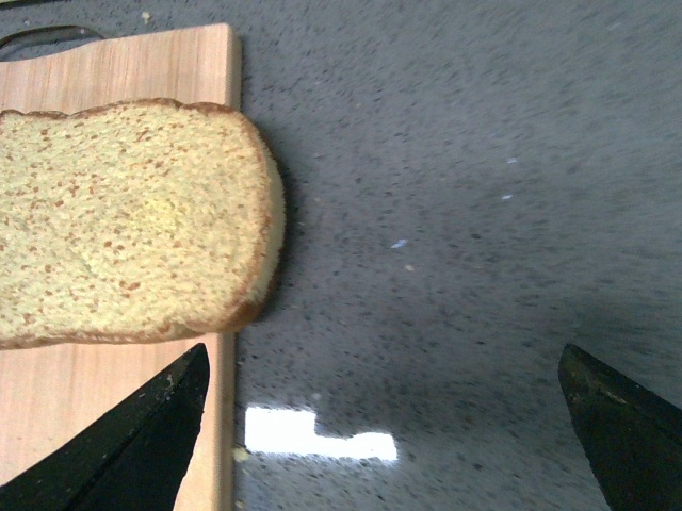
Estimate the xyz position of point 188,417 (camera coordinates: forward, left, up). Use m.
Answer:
(0.088, 0.032, -0.033)

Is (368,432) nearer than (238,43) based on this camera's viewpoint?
Yes

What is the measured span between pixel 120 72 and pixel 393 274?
0.570 ft

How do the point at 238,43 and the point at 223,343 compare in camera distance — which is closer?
the point at 223,343

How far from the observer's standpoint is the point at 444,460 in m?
0.17

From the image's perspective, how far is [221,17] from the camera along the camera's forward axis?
23.1 cm

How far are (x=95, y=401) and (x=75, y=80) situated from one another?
165 mm

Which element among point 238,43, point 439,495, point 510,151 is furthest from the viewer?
point 238,43

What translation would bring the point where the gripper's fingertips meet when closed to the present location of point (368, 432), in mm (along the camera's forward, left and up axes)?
(74, -3, -48)

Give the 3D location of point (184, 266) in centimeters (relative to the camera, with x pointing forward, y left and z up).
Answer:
(17.2, 6.4, -0.2)

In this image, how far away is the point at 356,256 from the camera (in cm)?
18.9

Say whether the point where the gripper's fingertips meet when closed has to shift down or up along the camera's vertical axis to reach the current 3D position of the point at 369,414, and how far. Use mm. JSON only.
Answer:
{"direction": "down", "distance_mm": 41}

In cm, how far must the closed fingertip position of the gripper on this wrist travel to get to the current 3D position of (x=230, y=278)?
8.6

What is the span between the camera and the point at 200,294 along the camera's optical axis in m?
0.17

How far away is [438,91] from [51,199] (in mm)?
185

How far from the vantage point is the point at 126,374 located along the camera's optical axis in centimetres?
18.5

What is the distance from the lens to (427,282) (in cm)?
18.1

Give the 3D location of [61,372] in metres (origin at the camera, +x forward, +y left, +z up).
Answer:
(0.191, 0.127, -0.051)

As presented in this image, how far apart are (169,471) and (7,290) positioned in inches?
6.22

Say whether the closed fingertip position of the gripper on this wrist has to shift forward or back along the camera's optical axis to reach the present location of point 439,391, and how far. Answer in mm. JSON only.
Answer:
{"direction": "forward", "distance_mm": 72}

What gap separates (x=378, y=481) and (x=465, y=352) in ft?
0.20

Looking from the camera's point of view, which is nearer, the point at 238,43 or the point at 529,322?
the point at 529,322

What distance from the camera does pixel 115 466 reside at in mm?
65

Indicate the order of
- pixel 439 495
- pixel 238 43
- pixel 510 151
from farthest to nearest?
pixel 238 43
pixel 510 151
pixel 439 495

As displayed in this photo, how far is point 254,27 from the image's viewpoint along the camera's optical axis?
0.739 feet

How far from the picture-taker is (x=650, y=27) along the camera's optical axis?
0.19 m

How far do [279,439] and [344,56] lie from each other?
0.18 meters
